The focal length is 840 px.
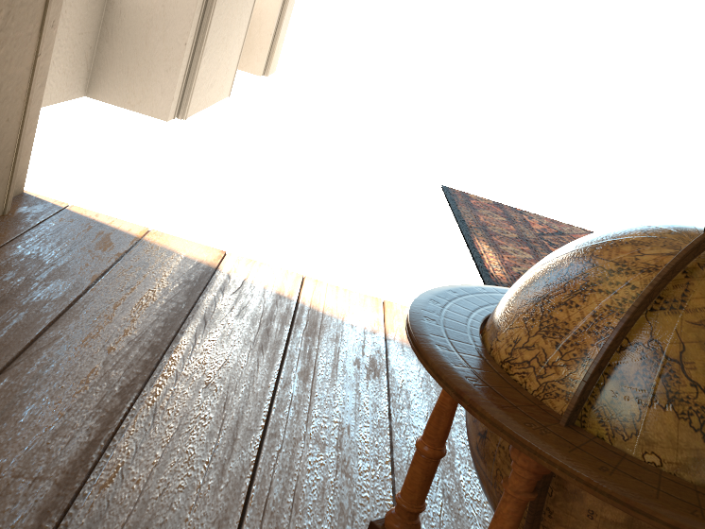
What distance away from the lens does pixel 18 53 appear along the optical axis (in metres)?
4.16

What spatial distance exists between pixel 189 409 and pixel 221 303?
1202 millimetres

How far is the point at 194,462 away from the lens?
2915 mm

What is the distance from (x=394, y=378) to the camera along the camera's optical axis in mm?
4172

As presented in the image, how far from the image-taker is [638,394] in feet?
5.27

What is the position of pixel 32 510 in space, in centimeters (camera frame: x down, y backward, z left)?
(71, -242, 93)

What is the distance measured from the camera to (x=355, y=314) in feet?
16.1

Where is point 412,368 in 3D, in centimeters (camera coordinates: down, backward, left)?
(54, -436, -31)

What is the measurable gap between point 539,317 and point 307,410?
1925 millimetres

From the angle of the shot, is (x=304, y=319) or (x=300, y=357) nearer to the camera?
(x=300, y=357)

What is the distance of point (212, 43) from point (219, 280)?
5.53m

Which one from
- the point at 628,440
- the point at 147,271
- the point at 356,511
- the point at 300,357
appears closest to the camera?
the point at 628,440

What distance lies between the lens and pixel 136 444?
2.91 m

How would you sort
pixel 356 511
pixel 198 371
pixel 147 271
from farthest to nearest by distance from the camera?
pixel 147 271, pixel 198 371, pixel 356 511

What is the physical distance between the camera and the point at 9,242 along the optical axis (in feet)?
14.1

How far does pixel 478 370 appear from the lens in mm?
1759

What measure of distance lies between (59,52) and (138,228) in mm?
3289

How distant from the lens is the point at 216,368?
12.0 ft

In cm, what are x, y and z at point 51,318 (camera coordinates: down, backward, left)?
(24, -361, 131)

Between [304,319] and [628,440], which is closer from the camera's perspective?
[628,440]

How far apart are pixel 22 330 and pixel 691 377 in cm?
272

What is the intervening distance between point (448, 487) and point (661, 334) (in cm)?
185

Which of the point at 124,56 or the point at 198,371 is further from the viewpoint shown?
the point at 124,56
